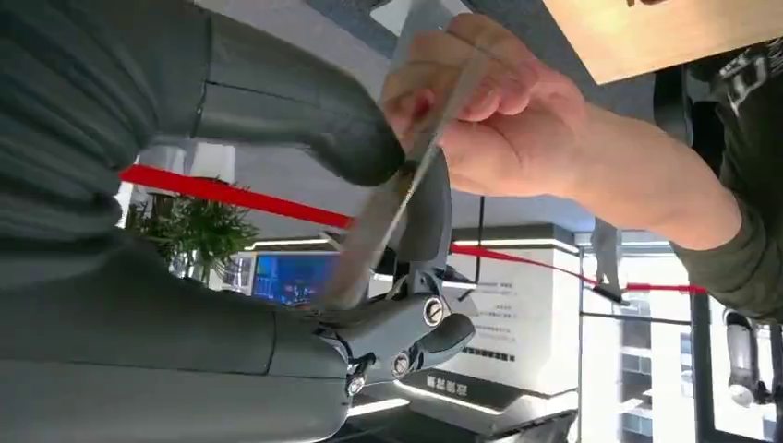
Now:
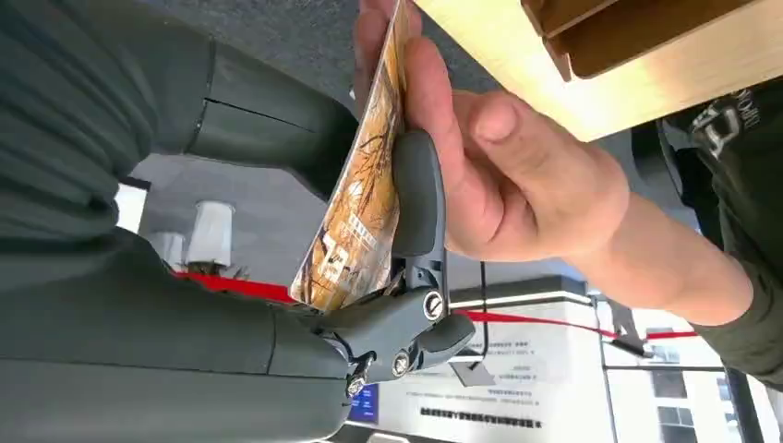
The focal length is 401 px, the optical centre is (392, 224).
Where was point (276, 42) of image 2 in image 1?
out of view
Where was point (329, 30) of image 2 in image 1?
out of view
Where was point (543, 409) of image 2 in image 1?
[518, 345]
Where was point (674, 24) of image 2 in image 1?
out of view
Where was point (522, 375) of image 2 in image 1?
[503, 313]
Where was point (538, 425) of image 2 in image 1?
[512, 359]
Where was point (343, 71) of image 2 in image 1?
out of view
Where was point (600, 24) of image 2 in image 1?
out of view
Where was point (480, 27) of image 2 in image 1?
out of view
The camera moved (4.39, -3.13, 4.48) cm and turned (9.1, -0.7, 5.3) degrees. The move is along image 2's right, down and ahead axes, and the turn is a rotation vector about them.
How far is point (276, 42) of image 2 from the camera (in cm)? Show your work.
In image 1: out of view, so can't triangulate
Depth ≈ 136.2 cm
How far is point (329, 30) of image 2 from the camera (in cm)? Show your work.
In image 1: out of view, so can't triangulate
Depth ≈ 131.6 cm
